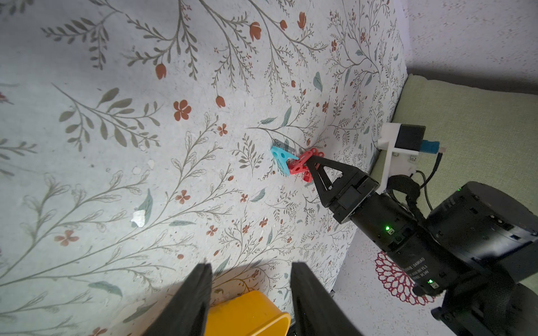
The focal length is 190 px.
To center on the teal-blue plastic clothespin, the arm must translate right.
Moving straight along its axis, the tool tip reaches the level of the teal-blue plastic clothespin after seventeen centimetres.
